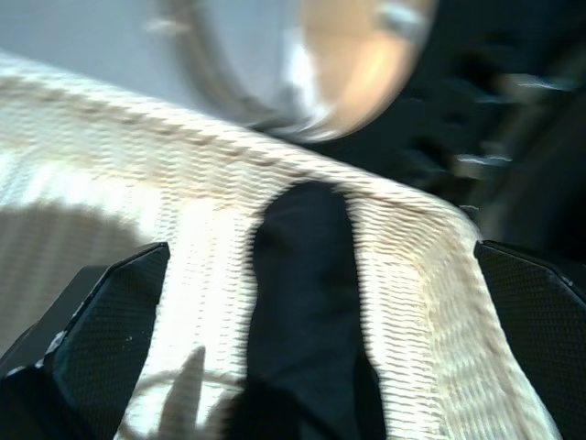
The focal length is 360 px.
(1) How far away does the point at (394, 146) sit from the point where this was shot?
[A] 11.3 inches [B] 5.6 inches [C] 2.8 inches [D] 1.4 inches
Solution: A
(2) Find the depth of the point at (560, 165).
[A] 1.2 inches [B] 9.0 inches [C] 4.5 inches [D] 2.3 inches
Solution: B
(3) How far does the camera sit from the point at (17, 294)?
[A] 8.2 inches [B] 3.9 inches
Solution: A
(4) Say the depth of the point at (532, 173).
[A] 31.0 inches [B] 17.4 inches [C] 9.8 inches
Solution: C
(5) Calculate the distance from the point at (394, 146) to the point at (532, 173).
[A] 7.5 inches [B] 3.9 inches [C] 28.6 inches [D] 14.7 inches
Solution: B
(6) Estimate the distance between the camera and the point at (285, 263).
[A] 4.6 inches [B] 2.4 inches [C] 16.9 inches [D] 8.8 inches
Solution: D
